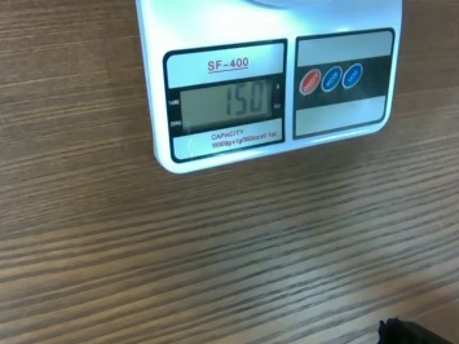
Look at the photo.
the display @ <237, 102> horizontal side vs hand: Right.
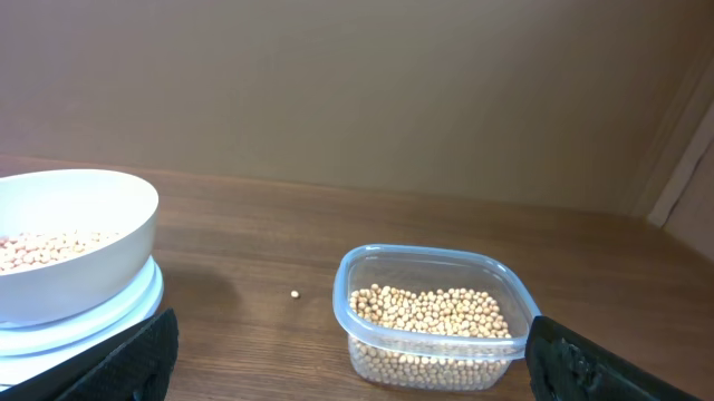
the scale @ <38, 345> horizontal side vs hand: Left.
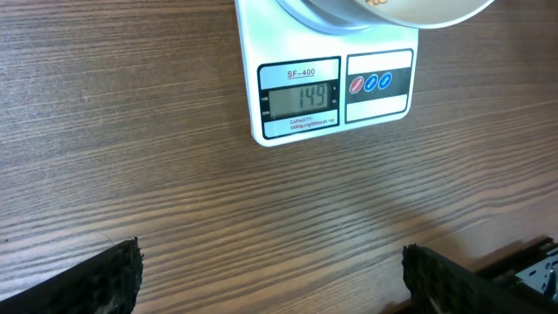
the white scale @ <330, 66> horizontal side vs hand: Right.
